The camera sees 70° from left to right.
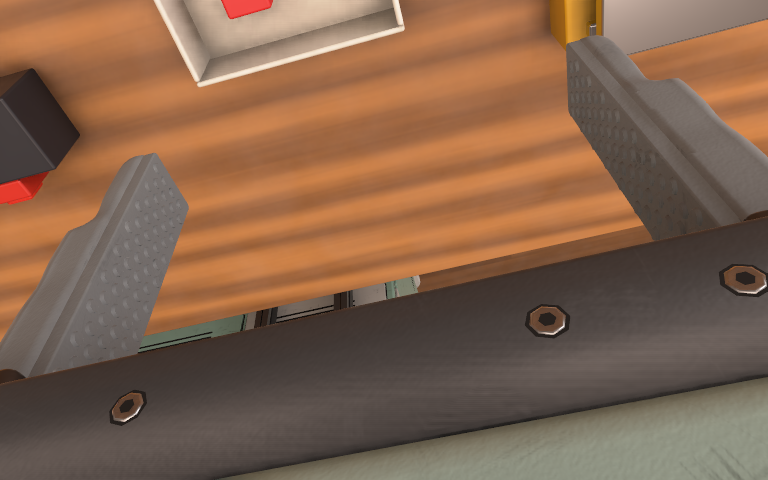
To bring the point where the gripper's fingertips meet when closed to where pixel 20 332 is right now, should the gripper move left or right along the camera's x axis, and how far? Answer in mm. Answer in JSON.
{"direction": "left", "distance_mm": 62}

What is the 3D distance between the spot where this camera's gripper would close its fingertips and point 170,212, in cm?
5.7

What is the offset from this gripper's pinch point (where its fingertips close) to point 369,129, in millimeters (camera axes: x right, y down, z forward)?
(-6, -63, 309)

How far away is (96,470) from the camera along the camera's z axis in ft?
0.20

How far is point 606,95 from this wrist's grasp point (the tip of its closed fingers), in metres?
0.06

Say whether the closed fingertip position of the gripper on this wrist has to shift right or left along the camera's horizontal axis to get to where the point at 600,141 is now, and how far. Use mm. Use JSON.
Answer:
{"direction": "right", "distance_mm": 56}

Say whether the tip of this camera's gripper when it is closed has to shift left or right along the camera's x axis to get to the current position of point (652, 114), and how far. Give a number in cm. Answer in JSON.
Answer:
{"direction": "right", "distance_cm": 5.7}

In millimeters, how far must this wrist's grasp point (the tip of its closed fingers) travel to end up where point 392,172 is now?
339

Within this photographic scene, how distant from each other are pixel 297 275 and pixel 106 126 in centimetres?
22.2

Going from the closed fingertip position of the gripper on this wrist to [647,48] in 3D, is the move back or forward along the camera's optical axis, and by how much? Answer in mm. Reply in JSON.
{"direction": "forward", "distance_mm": 208}

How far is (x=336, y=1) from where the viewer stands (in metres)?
0.39

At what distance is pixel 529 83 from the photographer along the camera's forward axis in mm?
440

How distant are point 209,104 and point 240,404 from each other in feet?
1.36

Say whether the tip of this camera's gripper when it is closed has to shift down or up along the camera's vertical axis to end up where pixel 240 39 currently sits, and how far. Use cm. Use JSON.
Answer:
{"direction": "up", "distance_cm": 11.6}

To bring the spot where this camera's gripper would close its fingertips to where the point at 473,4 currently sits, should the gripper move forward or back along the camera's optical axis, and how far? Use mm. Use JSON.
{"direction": "forward", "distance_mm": 248}

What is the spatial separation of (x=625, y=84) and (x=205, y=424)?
103 mm

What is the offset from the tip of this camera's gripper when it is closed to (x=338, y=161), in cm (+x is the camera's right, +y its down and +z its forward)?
(-3.3, -3.9, 32.7)

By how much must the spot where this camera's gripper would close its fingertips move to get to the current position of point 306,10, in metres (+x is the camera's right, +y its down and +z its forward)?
(-0.049, -0.133, 0.239)

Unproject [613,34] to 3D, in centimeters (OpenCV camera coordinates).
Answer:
(14.7, -13.2, 35.0)

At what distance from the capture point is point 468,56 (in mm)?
422
